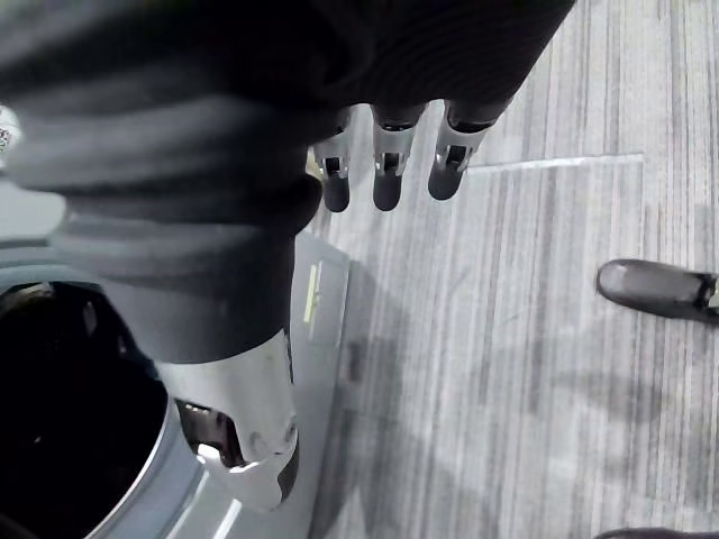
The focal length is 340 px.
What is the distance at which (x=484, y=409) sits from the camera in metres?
0.525

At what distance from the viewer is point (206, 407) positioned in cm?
6.9

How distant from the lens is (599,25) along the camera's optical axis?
55.8cm

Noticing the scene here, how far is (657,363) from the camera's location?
0.446m

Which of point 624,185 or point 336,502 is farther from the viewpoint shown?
point 336,502

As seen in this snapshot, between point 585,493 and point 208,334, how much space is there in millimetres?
585

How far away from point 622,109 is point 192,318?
2.286ft

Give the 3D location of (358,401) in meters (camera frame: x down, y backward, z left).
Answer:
(0.216, -0.615, -0.015)

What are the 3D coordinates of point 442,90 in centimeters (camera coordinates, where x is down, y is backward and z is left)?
(-4.2, -7.4, -2.0)

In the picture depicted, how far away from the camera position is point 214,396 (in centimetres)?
6.8

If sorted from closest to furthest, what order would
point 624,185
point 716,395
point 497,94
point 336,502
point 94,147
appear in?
point 94,147, point 497,94, point 716,395, point 624,185, point 336,502

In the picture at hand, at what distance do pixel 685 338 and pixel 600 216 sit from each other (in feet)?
0.644

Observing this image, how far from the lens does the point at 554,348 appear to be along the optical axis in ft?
1.641

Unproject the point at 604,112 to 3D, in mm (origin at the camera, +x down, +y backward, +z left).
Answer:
(-265, -530, -398)

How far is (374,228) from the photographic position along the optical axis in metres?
0.669

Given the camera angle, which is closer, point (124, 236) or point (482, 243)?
point (124, 236)

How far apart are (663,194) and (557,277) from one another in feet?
0.583

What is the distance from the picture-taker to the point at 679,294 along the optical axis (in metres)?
0.424

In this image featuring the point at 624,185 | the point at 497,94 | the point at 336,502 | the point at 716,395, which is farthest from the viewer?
the point at 336,502

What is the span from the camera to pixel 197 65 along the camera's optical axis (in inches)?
1.67

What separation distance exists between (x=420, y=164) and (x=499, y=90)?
60.5 cm

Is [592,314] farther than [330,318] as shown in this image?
No

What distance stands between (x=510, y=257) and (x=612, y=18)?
1.419 feet
